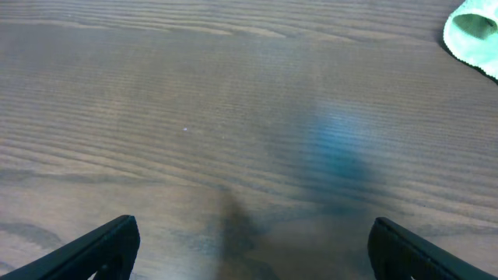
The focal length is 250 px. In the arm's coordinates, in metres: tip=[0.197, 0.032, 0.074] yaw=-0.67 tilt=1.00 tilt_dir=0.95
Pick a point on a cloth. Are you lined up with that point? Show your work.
Cloth: at (474, 32)
Where the gripper would land if it went straight down: (257, 257)
Gap right in the image ≈ 0.215 m
Gap up in the image ≈ 0.201 m
Image right, in the arm's axes = (cos(yaw), sin(yaw)) = (cos(-0.67), sin(-0.67)) = (0.784, -0.621)
Image up, in the arm's axes = (-sin(yaw), cos(yaw)) = (0.621, 0.784)
Move = gap right × image right + gap up × image up = 0.215 × (0.784, -0.621) + 0.201 × (0.621, 0.784) = (0.293, 0.024) m
Target = tip + move = (0.197, 0.032) + (0.293, 0.024) = (0.490, 0.056) m
Distance to move = √(0.293² + 0.024²) = 0.294 m
Lined up (within 0.02 m)? 0.294 ≥ 0.02, so no
